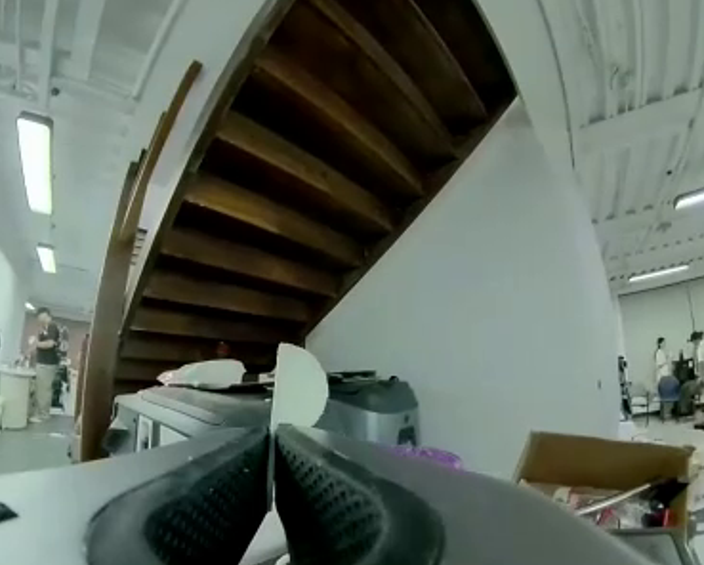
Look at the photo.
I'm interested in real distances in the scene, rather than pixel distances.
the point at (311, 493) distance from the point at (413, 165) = 172 cm
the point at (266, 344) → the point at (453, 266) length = 133 cm
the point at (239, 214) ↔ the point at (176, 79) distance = 72 cm
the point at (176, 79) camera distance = 97 cm
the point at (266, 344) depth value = 197 cm
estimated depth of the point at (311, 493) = 8 cm
